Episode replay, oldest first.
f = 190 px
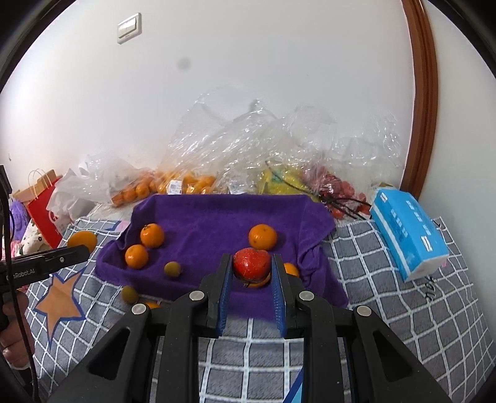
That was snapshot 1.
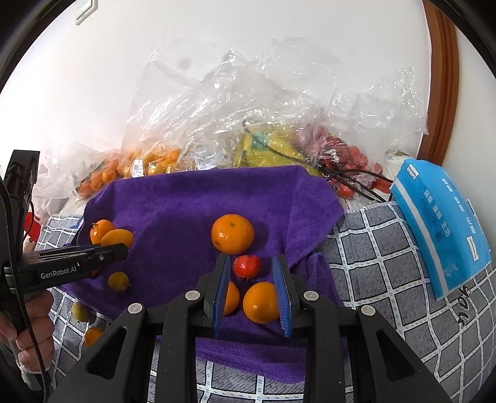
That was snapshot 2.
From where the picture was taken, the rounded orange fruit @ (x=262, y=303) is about 128 mm away.
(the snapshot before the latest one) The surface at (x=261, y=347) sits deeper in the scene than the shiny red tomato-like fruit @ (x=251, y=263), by 61 mm.
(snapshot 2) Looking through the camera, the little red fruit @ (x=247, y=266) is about 160 mm away.
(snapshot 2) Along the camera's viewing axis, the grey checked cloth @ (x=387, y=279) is 141 mm out.
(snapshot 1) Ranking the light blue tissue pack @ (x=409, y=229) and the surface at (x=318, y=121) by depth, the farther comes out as the surface at (x=318, y=121).
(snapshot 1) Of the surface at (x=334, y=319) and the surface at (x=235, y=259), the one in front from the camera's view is the surface at (x=334, y=319).
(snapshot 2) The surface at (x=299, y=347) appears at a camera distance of 99 mm.
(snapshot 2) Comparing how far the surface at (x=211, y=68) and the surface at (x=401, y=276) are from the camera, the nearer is the surface at (x=401, y=276).
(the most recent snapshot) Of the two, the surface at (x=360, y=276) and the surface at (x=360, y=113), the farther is the surface at (x=360, y=113).
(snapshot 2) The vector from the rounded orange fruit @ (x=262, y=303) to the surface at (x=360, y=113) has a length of 314 mm.
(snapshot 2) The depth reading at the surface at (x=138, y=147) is 318 mm.
